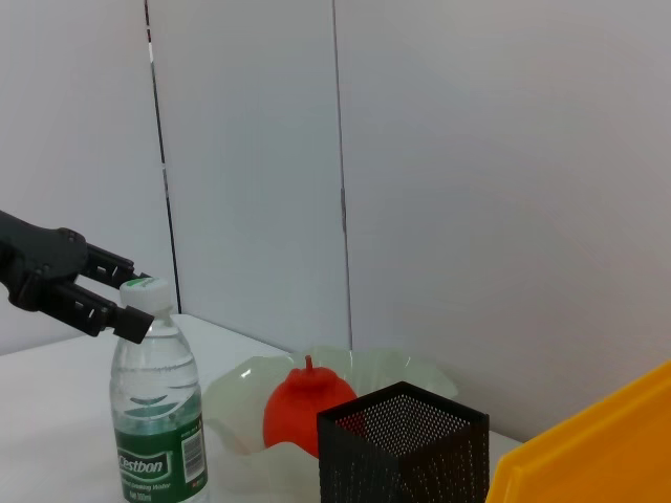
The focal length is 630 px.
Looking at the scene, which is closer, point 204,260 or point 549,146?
point 549,146

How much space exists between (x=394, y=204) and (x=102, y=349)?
0.477 m

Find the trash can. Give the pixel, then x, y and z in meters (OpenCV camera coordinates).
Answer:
(609, 452), at (0.138, 0.103, 0.331)

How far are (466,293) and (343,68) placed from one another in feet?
0.849

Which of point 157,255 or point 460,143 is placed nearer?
point 460,143

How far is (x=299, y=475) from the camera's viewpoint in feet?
1.493

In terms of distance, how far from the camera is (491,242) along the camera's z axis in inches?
21.60

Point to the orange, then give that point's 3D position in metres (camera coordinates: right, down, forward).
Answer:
(307, 409), at (-0.029, 0.128, 0.521)

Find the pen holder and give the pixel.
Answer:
(405, 452)

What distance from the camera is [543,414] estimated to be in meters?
0.541

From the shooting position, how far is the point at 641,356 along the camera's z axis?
469mm

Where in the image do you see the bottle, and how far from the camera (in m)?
(157,419), 0.423 m

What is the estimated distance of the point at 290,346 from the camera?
809mm

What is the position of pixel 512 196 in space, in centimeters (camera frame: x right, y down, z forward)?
(14.0, -4.7, 52.5)

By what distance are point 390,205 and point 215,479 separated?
29.7cm

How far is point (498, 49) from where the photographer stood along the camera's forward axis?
1.675 ft

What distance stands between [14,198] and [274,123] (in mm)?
379

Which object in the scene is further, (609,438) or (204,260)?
(204,260)

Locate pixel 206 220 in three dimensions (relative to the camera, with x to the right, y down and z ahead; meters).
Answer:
(-0.197, -0.047, 0.912)

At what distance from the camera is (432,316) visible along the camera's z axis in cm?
61.5

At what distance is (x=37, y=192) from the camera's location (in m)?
0.868
